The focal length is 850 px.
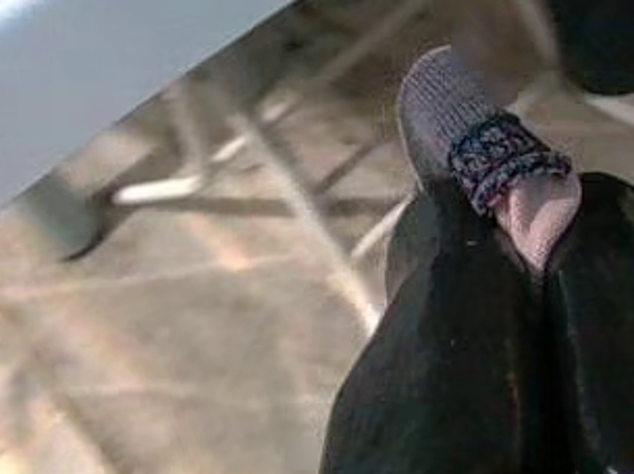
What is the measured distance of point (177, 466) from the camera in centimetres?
89.5

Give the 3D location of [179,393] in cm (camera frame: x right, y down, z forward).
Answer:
(-13.9, 16.2, 92.9)

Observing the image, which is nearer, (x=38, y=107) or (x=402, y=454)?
(x=402, y=454)

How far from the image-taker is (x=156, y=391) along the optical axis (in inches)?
36.92

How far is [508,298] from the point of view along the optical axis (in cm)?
6.8

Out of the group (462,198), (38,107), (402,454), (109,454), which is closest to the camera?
(402,454)

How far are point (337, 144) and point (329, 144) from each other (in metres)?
0.010

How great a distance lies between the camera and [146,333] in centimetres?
97.2

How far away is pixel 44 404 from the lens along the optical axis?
968mm

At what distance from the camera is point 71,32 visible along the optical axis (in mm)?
212

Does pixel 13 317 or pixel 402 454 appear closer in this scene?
pixel 402 454

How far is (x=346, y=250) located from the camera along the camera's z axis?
2.994 feet

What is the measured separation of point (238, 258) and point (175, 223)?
99 mm

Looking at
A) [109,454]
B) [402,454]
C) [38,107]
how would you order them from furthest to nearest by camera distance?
[109,454]
[38,107]
[402,454]

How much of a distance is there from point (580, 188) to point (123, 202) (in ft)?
3.373

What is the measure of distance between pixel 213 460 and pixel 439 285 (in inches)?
33.56

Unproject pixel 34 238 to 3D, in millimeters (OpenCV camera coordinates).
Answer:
(-335, -1, 1084)

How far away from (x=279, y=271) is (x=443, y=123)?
34.44 inches

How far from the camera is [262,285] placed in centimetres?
95.8

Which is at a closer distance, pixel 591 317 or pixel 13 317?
pixel 591 317

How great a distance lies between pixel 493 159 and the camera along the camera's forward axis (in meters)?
0.081

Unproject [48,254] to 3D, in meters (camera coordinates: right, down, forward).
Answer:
(-0.312, 0.019, 1.065)
